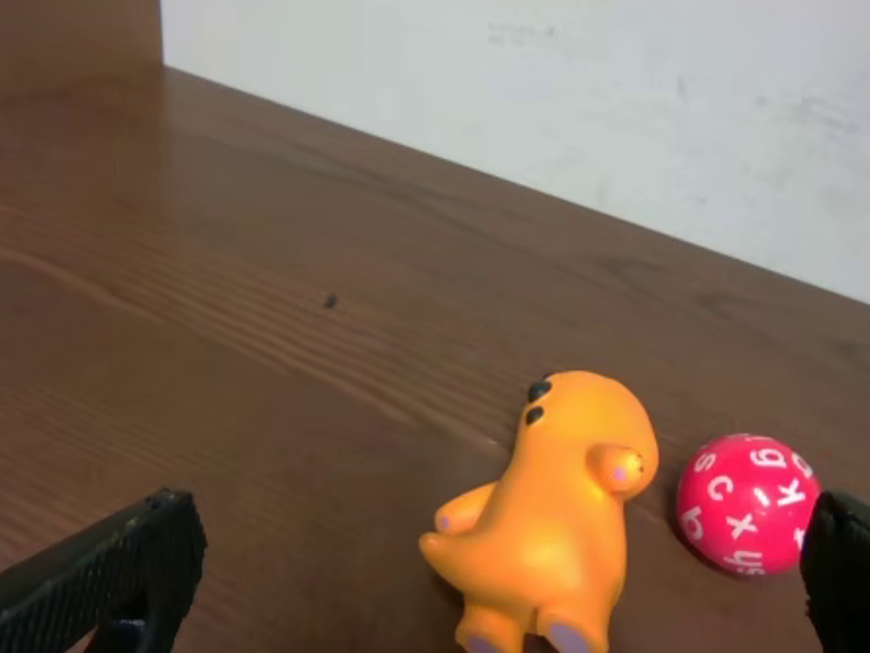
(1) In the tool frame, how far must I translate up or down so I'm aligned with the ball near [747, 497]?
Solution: The gripper should go 12.9 centimetres down.
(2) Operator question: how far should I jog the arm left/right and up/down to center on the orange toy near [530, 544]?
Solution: Go 1.3 centimetres right and 10.1 centimetres down.
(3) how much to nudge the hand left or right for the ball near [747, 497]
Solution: 11.3 centimetres right, more or less.
